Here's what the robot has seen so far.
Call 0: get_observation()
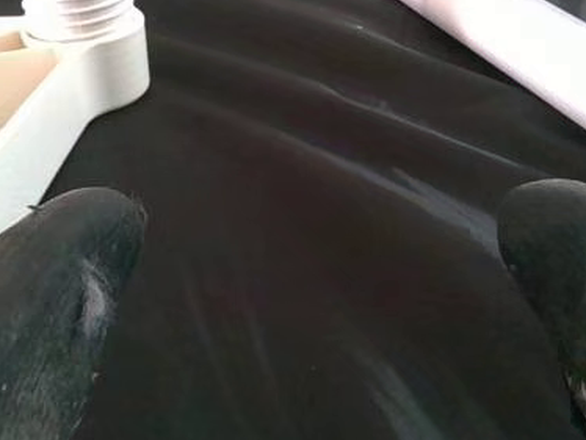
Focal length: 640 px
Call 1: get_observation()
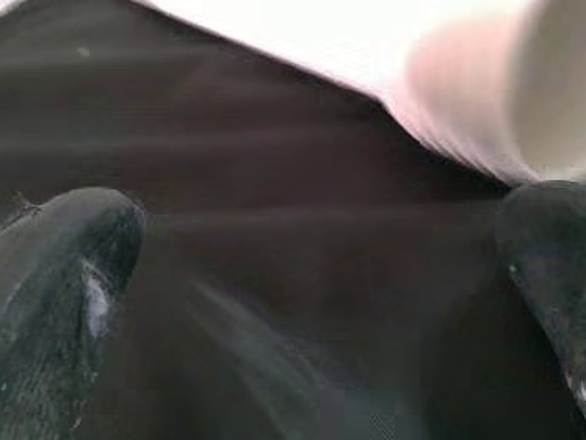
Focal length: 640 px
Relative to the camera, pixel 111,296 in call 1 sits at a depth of 4 in.
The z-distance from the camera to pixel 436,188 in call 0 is 9 in.
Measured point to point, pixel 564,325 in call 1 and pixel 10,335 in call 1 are 3 in apart.
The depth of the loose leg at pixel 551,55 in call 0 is 11 in.
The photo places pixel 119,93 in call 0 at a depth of 11 in.
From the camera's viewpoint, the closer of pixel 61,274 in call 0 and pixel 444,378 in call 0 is pixel 61,274 in call 0.
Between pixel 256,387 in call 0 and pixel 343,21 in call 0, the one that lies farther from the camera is pixel 343,21 in call 0.
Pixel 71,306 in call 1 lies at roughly 3 in from the camera.
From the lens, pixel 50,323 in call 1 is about 3 in away.
